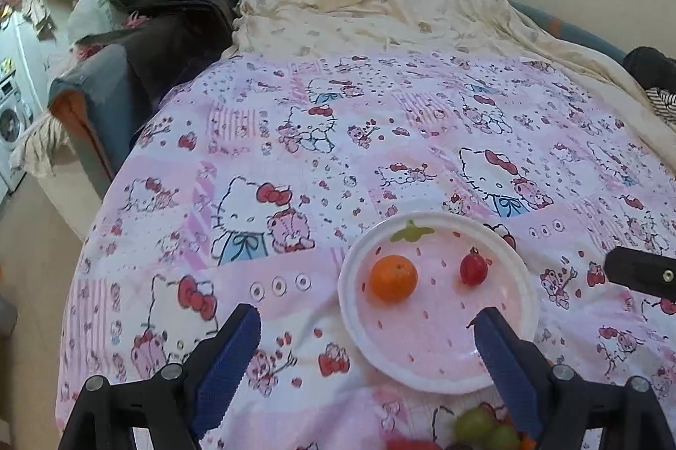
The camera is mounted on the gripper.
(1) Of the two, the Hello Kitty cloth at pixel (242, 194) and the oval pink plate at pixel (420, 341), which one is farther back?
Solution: The Hello Kitty cloth.
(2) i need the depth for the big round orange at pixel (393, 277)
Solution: 27.1cm.
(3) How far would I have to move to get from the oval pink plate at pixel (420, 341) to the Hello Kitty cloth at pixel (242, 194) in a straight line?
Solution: 26.0cm.
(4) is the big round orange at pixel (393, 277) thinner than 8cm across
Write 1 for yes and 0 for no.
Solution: 1
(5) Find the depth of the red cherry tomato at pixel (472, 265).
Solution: 29.7cm.
